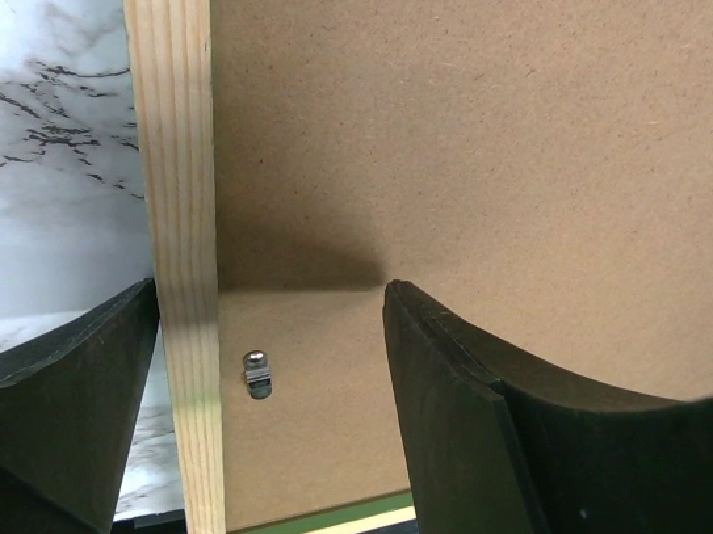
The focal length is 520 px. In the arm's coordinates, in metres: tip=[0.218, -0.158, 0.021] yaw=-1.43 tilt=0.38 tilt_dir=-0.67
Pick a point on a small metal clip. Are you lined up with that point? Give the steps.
Small metal clip: at (256, 374)
Spot straight below the gripper: (271, 286)
Offset right in the picture ≈ -0.006 m
Offset up in the picture ≈ -0.037 m
Picture right, in the arm's axes = (cos(yaw), sin(yaw)) = (cos(-1.43), sin(-1.43)) = (0.140, -0.990)
Picture up, in the arm's axes = (-sin(yaw), cos(yaw)) = (0.990, 0.140)
Move = offset right × picture right + offset up × picture up = -0.006 × (0.140, -0.990) + (-0.037) × (0.990, 0.140) = (-0.037, 0.001) m
Goal = tip + move = (0.218, -0.158) + (-0.037, 0.001) = (0.181, -0.157) m
Distance to move = √((-0.037)² + 0.001²) = 0.037 m
Lined up (within 0.02 m)? 0.037 ≥ 0.02, so no
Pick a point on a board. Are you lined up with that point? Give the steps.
Board: at (464, 105)
Spot straight below the gripper: (271, 286)
Offset right in the picture ≈ 0.052 m
Offset up in the picture ≈ 0.051 m
Picture right, in the arm's axes = (cos(yaw), sin(yaw)) = (cos(-1.43), sin(-1.43)) = (0.140, -0.990)
Picture up, in the arm's axes = (-sin(yaw), cos(yaw)) = (0.990, 0.140)
Move = offset right × picture right + offset up × picture up = 0.052 × (0.140, -0.990) + 0.051 × (0.990, 0.140) = (0.058, -0.044) m
Goal = tip + move = (0.218, -0.158) + (0.058, -0.044) = (0.276, -0.202) m
Distance to move = √(0.058² + (-0.044)²) = 0.073 m
Lined up (within 0.02 m)? 0.073 ≥ 0.02, so no
